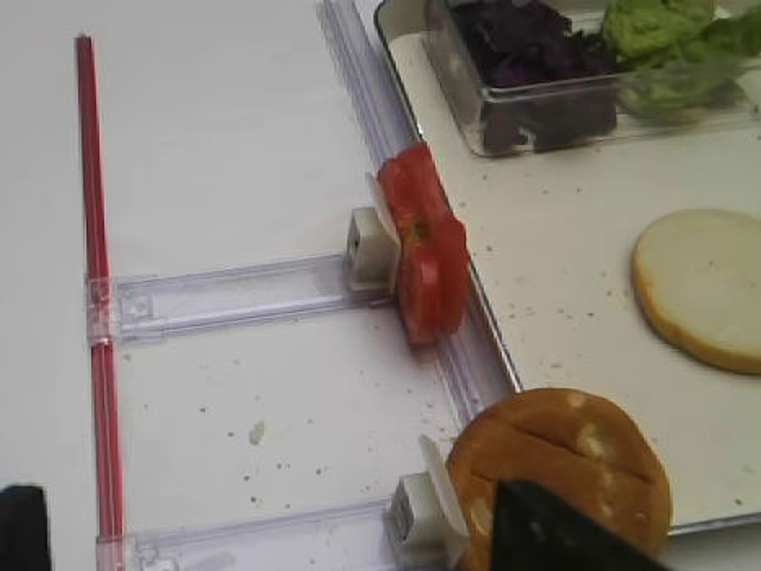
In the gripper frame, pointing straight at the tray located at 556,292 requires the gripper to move down.
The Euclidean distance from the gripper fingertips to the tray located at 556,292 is 32 centimetres.
